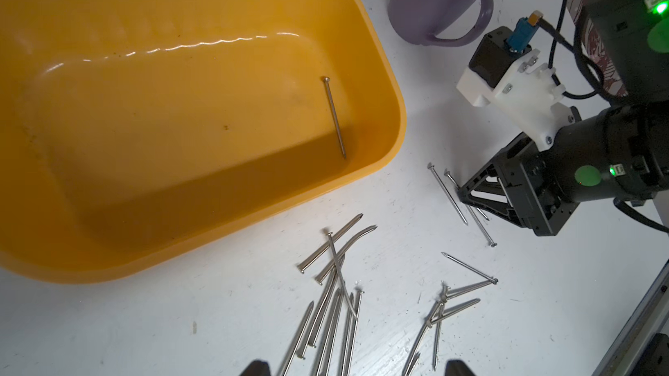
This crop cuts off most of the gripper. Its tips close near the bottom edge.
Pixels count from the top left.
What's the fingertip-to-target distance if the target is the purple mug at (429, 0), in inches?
11.9 in

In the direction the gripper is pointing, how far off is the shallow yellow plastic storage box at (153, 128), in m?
0.144 m

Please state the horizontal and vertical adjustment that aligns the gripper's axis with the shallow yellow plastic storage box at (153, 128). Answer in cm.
Left: 15.1 cm, then up: 5.1 cm

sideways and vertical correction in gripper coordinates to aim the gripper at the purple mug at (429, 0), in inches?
Right: 2.6 in, then up: 5.6 in

